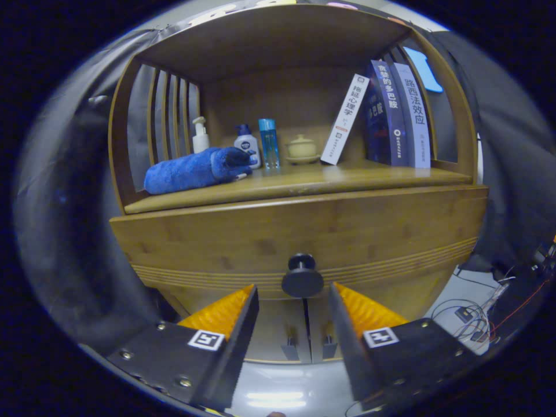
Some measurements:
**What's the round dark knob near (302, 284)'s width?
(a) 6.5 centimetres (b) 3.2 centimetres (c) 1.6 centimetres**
(b) 3.2 centimetres

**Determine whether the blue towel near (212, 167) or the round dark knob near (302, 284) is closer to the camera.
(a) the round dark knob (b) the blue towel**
(a) the round dark knob

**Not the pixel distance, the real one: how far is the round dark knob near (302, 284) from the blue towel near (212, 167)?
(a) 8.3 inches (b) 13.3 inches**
(a) 8.3 inches

